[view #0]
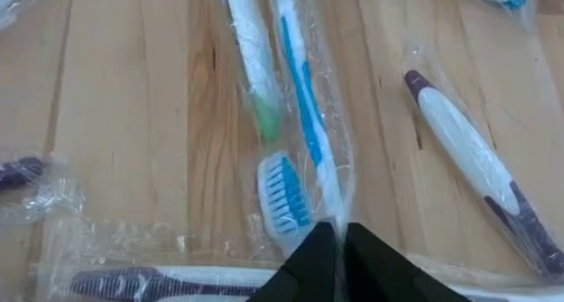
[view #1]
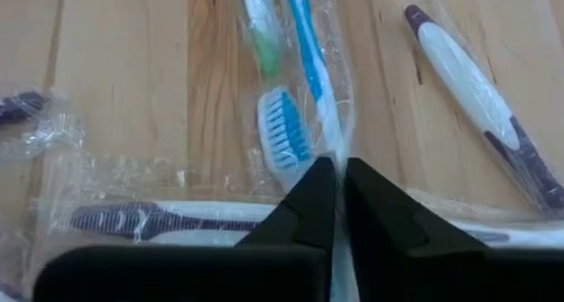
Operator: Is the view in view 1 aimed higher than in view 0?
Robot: no
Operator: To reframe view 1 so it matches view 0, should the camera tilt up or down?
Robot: up
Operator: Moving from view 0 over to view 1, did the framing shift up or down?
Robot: down
